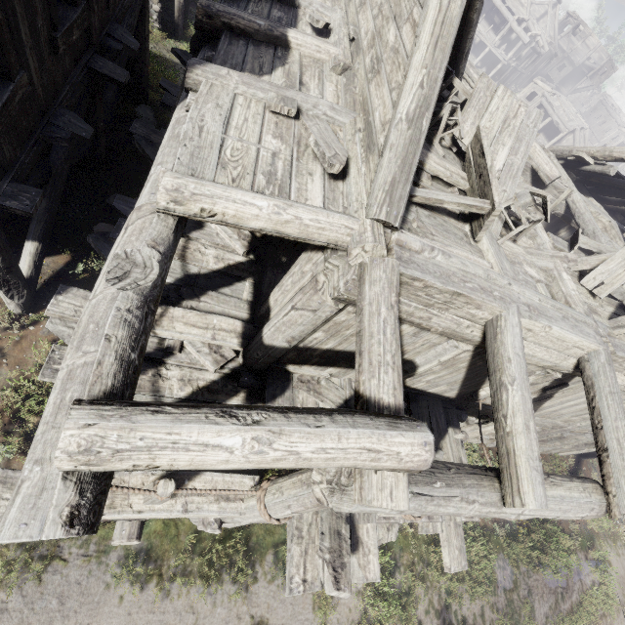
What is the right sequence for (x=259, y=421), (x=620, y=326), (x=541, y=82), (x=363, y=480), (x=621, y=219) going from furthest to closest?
(x=541, y=82) > (x=621, y=219) > (x=620, y=326) > (x=363, y=480) > (x=259, y=421)

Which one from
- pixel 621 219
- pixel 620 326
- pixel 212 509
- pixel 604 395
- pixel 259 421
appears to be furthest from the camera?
pixel 621 219

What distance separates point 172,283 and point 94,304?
9.70 feet

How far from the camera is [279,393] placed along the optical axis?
5.36 metres

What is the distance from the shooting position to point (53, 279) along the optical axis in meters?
6.77

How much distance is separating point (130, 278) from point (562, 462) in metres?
17.5

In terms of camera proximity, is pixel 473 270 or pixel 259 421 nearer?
pixel 259 421

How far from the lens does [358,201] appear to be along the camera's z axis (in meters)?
3.74

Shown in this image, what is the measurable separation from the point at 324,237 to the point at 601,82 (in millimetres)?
73418

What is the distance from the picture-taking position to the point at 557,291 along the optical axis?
19.0 ft

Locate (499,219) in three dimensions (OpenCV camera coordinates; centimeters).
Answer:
(325, -162, 544)

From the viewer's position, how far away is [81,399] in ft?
6.61

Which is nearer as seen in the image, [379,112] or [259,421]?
[259,421]

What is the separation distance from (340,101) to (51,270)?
6877 mm

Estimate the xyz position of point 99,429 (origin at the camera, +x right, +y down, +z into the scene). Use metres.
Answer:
(-1.27, 0.69, 1.86)

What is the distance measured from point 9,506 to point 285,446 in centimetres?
176

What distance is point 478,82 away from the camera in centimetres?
605

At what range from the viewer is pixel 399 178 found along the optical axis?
3.47 m

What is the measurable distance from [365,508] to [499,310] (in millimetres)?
3053

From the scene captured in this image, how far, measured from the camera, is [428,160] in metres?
5.01

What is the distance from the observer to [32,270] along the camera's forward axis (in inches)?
241

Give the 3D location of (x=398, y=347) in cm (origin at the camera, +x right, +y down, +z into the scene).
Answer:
(85, 34, 307)

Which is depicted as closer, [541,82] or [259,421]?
[259,421]
